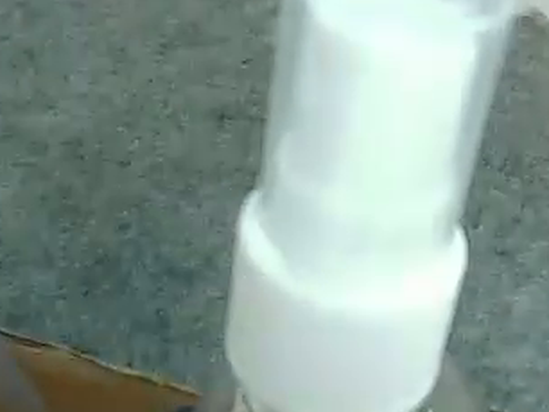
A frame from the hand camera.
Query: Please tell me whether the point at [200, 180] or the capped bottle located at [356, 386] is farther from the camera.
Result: the point at [200, 180]
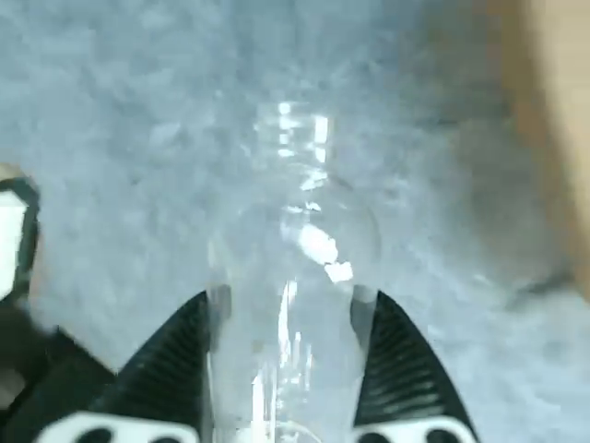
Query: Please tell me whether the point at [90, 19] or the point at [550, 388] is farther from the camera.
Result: the point at [550, 388]
